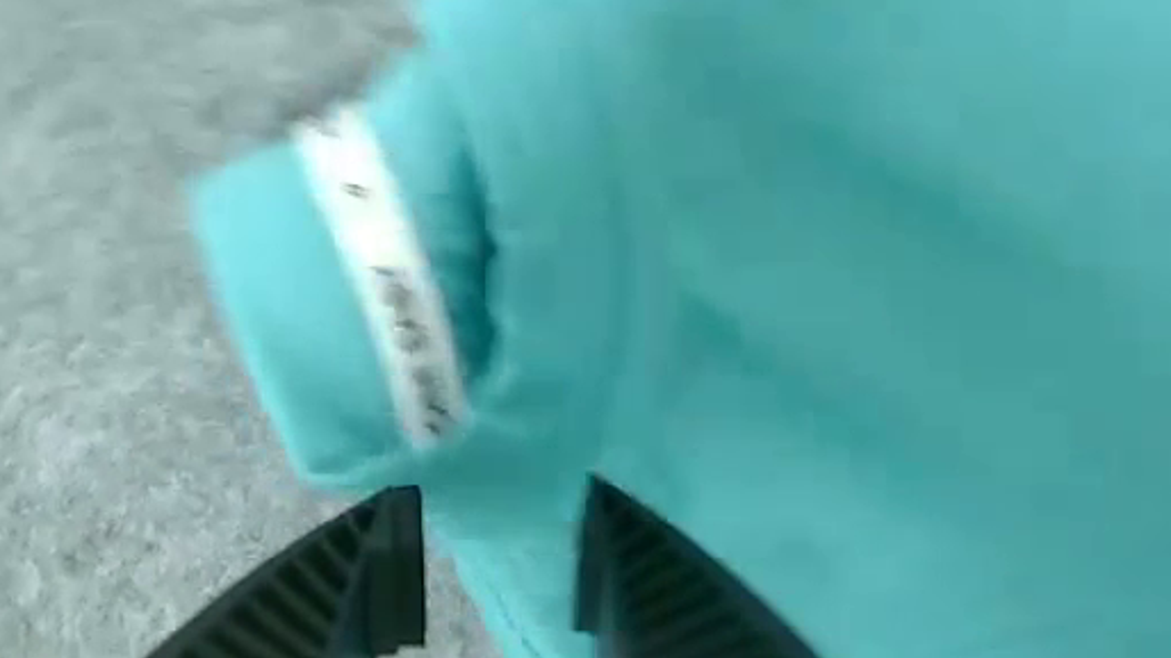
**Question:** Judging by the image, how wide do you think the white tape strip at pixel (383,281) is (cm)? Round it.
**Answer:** 1cm

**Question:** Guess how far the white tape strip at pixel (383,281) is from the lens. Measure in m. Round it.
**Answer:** 0.15m

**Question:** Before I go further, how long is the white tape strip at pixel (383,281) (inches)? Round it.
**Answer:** 2in

